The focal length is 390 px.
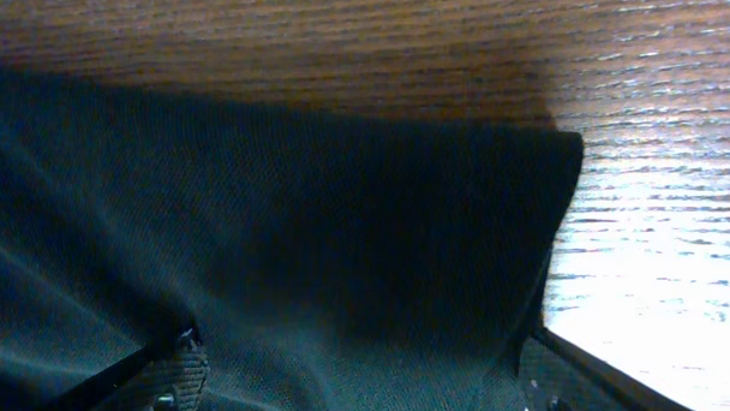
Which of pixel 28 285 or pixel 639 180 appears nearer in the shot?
pixel 639 180

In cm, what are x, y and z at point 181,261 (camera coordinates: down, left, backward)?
(1.4, 4.7, -9.9)

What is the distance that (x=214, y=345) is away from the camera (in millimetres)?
109

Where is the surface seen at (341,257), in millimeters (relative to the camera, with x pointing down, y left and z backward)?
(13, 6, -94)

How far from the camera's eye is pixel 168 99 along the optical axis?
0.298 ft

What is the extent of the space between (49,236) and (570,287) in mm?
133

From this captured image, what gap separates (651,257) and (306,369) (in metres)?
0.089

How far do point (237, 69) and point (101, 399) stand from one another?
0.068 metres

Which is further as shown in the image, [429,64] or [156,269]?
[156,269]

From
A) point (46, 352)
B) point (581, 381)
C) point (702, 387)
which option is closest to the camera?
point (581, 381)

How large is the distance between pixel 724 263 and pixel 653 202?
0.068 feet

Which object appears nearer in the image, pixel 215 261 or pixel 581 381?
pixel 581 381

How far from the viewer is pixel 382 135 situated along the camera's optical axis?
82 mm

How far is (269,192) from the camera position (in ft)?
0.292

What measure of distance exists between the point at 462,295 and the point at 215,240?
6.1 cm

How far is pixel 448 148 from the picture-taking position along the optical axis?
8.0 centimetres

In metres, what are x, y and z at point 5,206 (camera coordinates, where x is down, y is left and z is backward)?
(0.000, 0.095, -0.101)

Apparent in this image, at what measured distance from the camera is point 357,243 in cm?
9.2

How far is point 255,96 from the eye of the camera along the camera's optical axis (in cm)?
8.9

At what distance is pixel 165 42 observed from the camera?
0.291 feet

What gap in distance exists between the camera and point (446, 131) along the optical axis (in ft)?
0.263

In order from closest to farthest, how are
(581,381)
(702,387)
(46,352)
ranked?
(581,381)
(702,387)
(46,352)

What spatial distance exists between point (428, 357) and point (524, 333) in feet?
0.078
